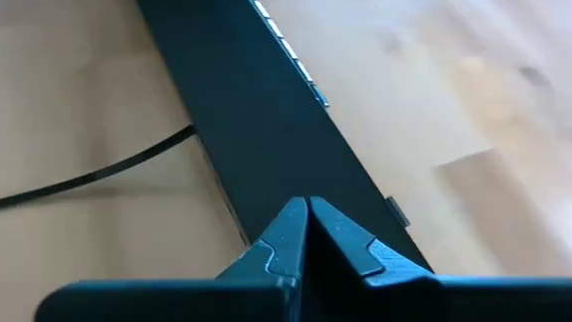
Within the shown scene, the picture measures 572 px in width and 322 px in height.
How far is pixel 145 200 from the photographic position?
16.8 cm

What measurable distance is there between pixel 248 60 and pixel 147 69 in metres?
0.074

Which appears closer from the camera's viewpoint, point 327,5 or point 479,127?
point 479,127

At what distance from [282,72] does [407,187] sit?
0.307 feet

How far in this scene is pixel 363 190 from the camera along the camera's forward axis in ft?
0.465

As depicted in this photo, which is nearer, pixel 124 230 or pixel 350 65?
pixel 124 230

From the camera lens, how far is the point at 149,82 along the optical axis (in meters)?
0.199

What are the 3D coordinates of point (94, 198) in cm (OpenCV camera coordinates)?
(-10.0, 2.0, 16.6)

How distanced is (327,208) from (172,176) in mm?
111

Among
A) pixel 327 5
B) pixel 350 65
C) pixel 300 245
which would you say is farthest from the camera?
pixel 327 5

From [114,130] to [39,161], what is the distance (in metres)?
0.041

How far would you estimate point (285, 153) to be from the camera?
0.153 m

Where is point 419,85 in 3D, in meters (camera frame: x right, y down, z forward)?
(0.087, -0.049, 0.212)

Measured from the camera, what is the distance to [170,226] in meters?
0.165

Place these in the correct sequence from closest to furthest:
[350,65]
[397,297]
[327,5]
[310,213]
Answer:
1. [397,297]
2. [310,213]
3. [350,65]
4. [327,5]

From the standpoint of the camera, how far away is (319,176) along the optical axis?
0.147 m

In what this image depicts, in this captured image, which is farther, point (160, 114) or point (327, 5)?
point (327, 5)

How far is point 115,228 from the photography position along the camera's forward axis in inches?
6.34

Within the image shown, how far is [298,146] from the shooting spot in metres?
0.154

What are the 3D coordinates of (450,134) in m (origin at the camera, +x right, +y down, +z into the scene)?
(0.101, -0.016, 0.199)

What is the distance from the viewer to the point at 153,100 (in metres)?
0.194

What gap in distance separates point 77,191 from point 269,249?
14.5 centimetres
